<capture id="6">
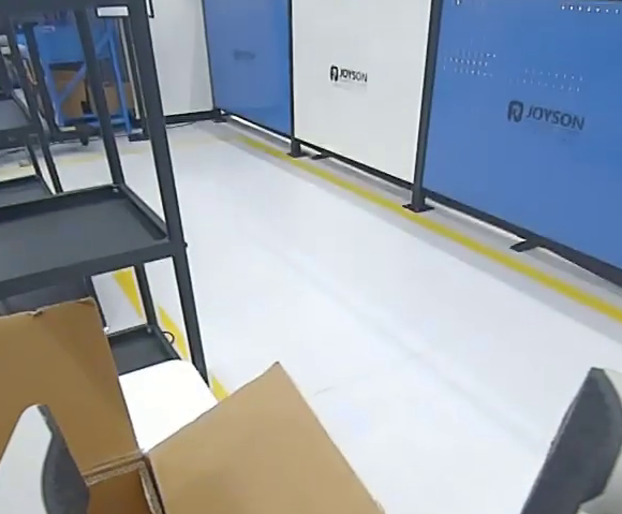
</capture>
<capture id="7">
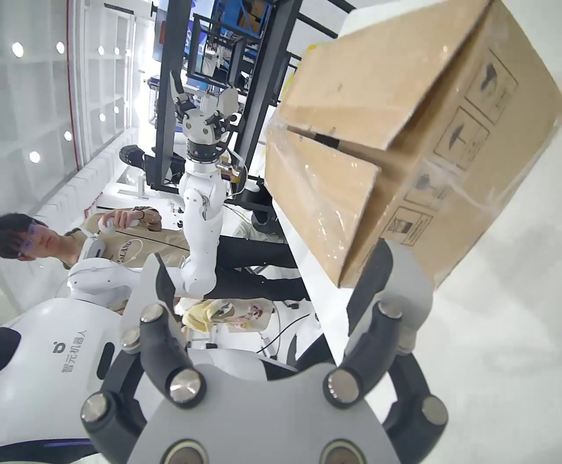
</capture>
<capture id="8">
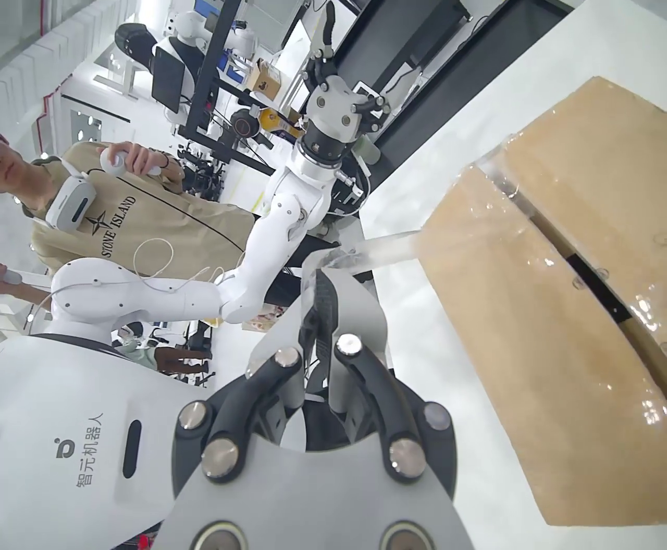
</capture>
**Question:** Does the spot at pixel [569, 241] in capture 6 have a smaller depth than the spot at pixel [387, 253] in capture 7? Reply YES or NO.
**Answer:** NO

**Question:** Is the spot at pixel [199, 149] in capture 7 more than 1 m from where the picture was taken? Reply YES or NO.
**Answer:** NO

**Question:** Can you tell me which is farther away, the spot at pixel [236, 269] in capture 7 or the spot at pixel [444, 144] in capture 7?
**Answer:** The spot at pixel [236, 269] in capture 7

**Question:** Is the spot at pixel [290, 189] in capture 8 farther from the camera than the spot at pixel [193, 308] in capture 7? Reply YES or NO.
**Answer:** NO

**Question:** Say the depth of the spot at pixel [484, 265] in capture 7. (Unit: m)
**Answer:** ~0.2 m

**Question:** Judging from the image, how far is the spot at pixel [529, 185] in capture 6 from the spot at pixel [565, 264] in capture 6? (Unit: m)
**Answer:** ~0.4 m

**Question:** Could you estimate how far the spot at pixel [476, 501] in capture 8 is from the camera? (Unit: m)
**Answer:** ~0.3 m

